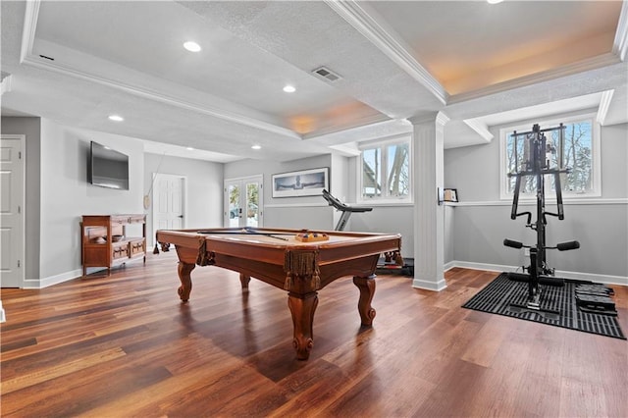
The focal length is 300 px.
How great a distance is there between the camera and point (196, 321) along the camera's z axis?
273cm

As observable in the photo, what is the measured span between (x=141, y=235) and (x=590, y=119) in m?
8.43

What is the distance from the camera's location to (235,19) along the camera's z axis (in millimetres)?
1979

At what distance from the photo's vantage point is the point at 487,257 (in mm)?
5117

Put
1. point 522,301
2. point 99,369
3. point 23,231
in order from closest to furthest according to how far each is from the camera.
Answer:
point 99,369 → point 522,301 → point 23,231

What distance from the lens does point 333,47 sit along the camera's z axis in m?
2.31

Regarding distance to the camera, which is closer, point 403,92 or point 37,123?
point 403,92

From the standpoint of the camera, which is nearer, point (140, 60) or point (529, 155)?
point (140, 60)

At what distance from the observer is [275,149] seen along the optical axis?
5883 millimetres

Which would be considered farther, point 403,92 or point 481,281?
point 481,281

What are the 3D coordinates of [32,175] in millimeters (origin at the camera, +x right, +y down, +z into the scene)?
(-3740, -450, 3994)

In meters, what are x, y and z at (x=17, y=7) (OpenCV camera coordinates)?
(-1.82, -1.23, 1.84)

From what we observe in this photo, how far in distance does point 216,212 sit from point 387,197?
5.42 meters

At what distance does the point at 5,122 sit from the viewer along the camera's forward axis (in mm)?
3934

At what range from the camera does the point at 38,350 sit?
6.99ft

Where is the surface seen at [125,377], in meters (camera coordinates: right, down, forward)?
(-1.13, 1.01, 1.80)

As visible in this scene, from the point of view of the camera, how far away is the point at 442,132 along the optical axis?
402 cm

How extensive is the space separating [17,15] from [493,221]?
6.02 meters

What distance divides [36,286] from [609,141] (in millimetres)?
8043

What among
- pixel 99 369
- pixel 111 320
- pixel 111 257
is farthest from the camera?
pixel 111 257

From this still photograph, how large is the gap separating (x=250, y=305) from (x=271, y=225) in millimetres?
4346

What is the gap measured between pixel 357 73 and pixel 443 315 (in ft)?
7.89

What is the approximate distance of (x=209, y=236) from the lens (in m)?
2.63
